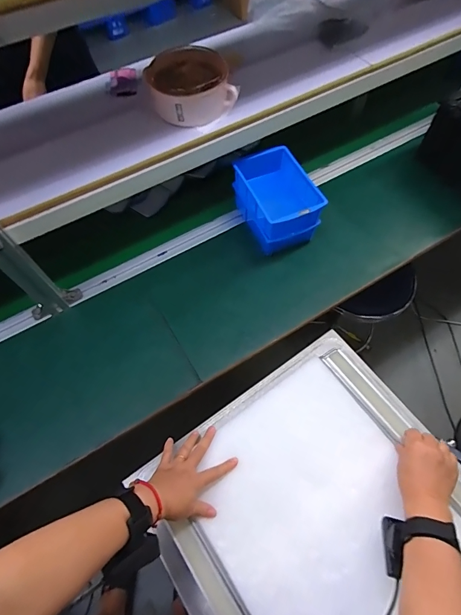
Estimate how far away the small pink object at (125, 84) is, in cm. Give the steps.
Edges: (107, 82), (139, 82)
Real size ≈ 6.6 cm
Size in the image = 139 − 107 = 32 px
Focal length ≈ 350 px
Distance = focal length × real size ÷ size in the image = 350 × 6.6 ÷ 32 = 72.2 cm
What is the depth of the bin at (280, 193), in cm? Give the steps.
Edges: (254, 154), (306, 242)
Real size ≈ 22.2 cm
Size in the image = √((306 − 254)² + (242 − 154)²) = 102 px
Distance = focal length × real size ÷ size in the image = 350 × 22.2 ÷ 102 = 76.2 cm
